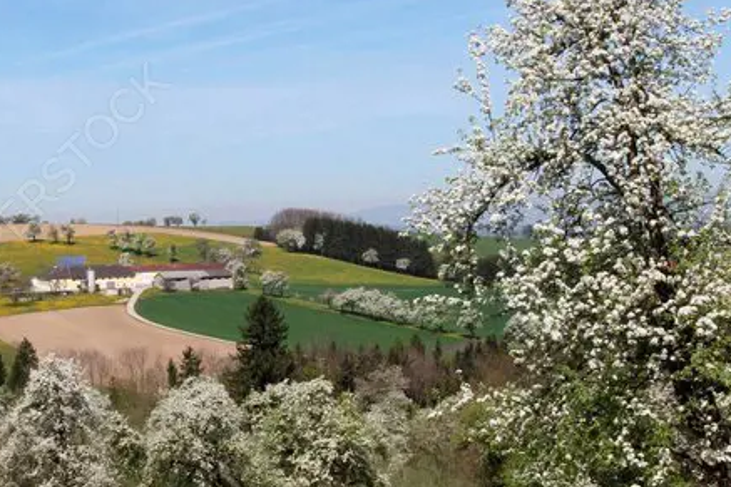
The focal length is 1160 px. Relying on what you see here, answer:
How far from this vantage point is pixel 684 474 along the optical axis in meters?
21.5

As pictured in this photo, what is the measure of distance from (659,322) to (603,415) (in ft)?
5.82

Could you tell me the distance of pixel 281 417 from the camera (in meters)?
75.7

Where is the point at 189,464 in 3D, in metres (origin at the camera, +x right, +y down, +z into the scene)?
(-9.55, 12.07, 62.53)

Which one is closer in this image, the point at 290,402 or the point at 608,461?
the point at 608,461

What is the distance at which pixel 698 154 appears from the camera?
2042 centimetres

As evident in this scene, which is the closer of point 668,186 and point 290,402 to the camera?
point 668,186

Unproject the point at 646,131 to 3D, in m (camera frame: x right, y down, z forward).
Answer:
(4.41, -1.79, 19.64)

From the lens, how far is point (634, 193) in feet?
65.0

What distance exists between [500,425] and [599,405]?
179 cm

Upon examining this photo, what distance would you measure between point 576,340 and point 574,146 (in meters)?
3.15

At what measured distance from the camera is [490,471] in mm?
76315

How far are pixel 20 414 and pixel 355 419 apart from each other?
2186 centimetres

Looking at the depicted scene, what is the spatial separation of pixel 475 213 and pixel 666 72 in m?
3.88

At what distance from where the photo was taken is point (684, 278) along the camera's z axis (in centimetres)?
1900

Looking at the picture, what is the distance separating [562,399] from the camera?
2028cm

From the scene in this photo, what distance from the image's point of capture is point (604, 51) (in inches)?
771

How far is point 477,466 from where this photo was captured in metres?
81.9

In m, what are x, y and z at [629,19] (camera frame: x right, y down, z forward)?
(4.20, -3.63, 19.88)

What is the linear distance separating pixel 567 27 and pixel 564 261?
399 centimetres
